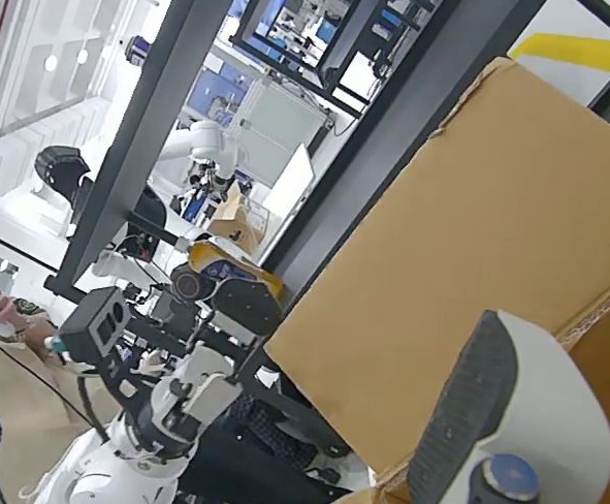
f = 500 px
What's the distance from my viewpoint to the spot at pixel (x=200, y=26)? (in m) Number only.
0.696

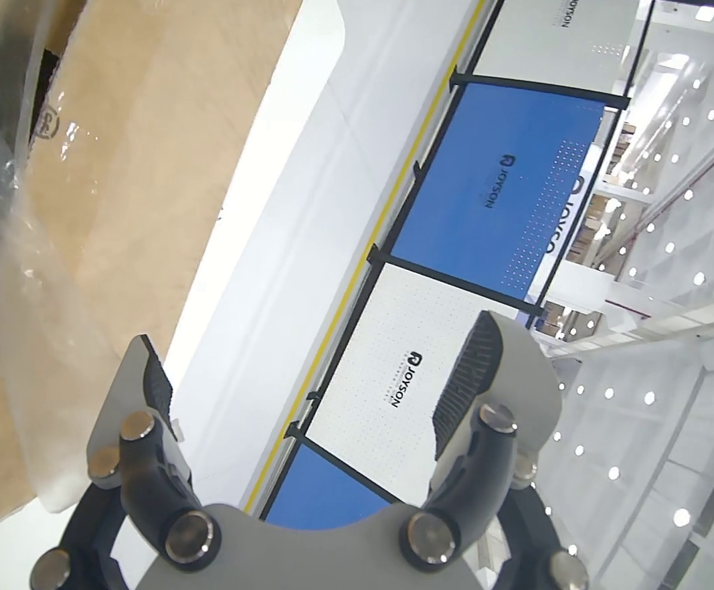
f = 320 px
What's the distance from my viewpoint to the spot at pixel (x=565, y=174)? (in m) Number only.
2.163

